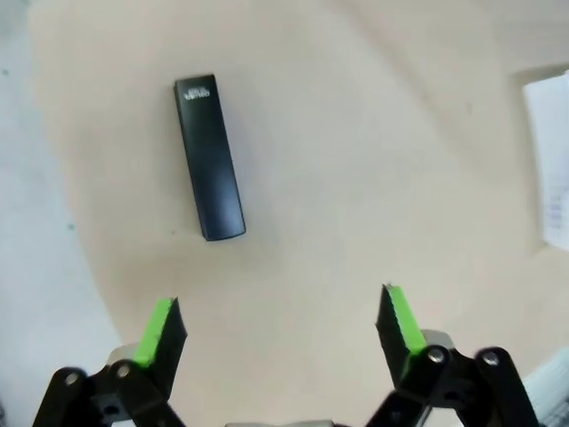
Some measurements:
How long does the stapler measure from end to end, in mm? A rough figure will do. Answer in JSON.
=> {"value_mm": 110}
